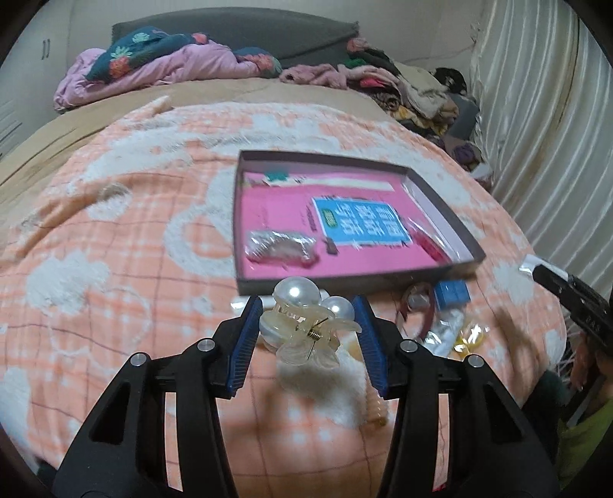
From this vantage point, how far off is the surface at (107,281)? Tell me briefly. Approximately 6.5 inches.
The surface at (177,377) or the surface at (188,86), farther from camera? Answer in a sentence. The surface at (188,86), it's more distant.
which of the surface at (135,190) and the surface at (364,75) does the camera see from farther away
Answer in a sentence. The surface at (364,75) is further.
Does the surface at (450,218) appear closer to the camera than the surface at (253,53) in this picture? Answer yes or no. yes
